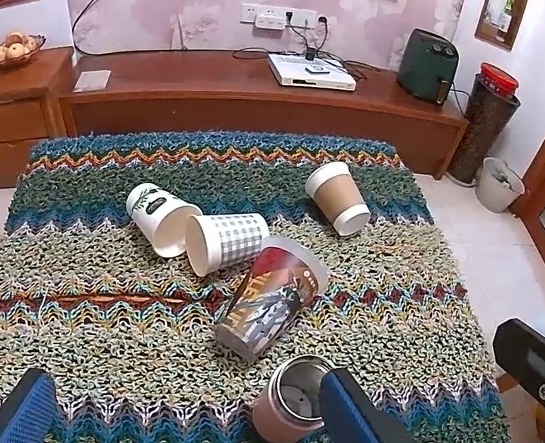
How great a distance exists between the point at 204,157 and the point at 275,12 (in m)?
1.239

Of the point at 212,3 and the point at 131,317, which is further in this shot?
the point at 212,3

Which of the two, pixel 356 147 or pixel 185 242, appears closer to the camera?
pixel 185 242

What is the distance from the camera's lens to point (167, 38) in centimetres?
154.1

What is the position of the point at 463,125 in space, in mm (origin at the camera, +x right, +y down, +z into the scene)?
(910, -461, 1630)

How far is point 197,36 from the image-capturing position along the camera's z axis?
1561 millimetres

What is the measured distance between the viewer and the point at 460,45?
163.3cm

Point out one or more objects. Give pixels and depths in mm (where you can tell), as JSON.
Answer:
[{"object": "pink steel-lined mug", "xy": [286, 406]}, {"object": "printed tall cup", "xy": [267, 305], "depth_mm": 370}, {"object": "leaf-print cup", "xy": [159, 218], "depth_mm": 419}, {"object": "brown-sleeved cup", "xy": [337, 199], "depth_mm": 513}, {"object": "wooden TV cabinet", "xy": [245, 100], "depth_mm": 1396}, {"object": "checked cup", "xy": [226, 242], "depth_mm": 422}]

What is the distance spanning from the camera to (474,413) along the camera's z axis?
1.283 feet

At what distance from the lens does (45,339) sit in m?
0.358

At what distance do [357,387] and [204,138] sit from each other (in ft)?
1.930

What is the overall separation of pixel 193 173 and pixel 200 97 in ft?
2.881

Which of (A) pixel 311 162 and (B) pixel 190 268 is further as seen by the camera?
(A) pixel 311 162

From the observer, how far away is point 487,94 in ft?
5.040

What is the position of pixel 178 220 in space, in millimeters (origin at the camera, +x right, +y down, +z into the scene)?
(-108, -2, 439)

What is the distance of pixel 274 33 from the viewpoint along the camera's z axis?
1609mm

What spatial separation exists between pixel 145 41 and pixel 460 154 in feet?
5.139

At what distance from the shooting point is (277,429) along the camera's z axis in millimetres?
300
